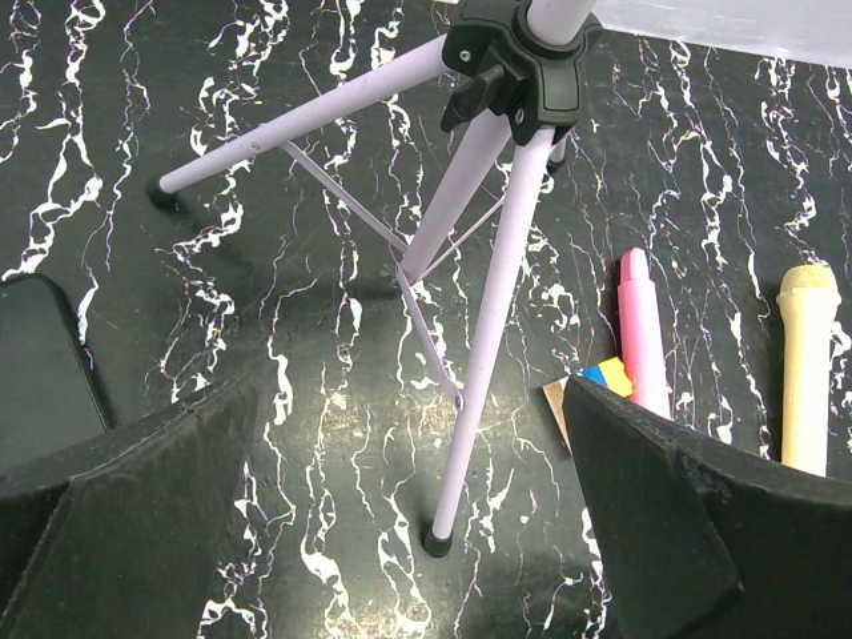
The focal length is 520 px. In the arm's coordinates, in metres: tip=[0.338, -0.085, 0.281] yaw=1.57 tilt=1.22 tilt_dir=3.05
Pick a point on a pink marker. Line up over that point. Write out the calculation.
Pink marker: pixel (643, 358)
Going straight down, the gripper lands at: (330, 459)
Gap right in the picture: about 0.250 m
Gap up in the picture: about 0.084 m
Picture right, in the arm's axes = (cos(yaw), sin(yaw)) = (cos(1.57), sin(1.57)) = (0.001, 1.000)
Picture up, in the arm's axes = (-sin(yaw), cos(yaw)) = (-1.000, 0.001)
Move = gap right * picture right + gap up * picture up = 0.250 * (0.001, 1.000) + 0.084 * (-1.000, 0.001) = (-0.084, 0.250) m
Target = tip + move = (0.338, -0.085) + (-0.084, 0.250) = (0.254, 0.165) m
Length of the move = sqrt((-0.084)^2 + 0.250^2) = 0.264 m
Lined up before moving (within 0.02 m)? 0.264 >= 0.02, so no
